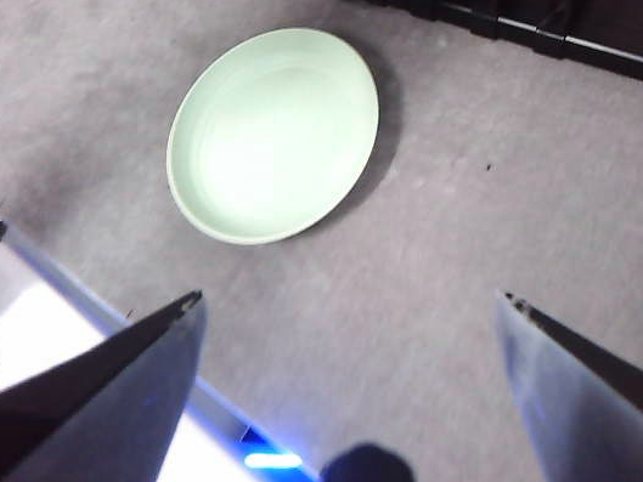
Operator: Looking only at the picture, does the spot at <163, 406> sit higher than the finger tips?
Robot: No
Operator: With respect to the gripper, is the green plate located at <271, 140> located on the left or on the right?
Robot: Left
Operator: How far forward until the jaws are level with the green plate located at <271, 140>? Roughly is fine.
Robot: Approximately 0.36 m
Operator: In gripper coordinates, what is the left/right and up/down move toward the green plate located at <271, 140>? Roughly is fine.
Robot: 0.08 m left, 0.06 m down
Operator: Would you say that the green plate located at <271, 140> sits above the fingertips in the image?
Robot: Yes
